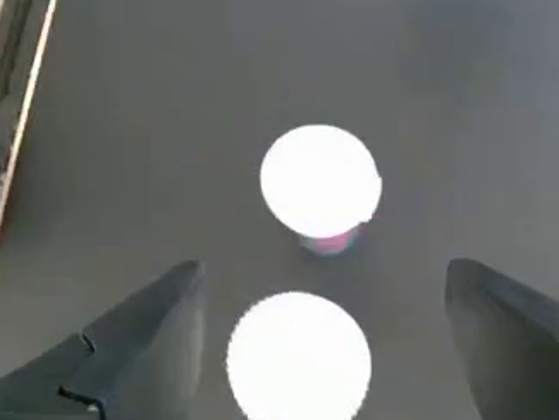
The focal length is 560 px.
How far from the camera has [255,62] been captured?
8.31 inches

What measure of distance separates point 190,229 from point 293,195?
75mm

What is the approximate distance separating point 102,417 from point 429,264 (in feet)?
0.472

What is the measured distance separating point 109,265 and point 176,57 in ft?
0.271

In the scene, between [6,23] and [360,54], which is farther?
[6,23]

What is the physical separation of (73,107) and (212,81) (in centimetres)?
5.5

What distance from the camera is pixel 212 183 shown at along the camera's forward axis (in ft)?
0.665

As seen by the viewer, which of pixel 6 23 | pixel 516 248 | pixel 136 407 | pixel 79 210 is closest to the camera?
pixel 136 407

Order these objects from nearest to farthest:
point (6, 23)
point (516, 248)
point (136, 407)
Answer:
point (136, 407)
point (516, 248)
point (6, 23)

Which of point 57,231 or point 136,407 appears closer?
point 136,407

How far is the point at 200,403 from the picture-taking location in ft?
0.610

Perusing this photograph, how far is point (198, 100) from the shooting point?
8.28 inches

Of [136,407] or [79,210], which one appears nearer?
[136,407]

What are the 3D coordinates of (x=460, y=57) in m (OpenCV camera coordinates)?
(0.066, -0.056, 0.202)

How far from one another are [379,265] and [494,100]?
2.85 inches

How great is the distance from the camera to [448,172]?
19.4 cm

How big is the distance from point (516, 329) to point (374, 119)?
5.16 inches

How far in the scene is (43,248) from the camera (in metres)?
0.204

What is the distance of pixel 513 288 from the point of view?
0.293ft

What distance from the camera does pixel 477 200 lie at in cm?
19.0

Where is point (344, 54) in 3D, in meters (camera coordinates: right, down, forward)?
(0.024, -0.058, 0.208)

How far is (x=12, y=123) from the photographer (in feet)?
0.706

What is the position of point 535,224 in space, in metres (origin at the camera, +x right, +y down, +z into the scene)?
(0.086, 0.005, 0.186)
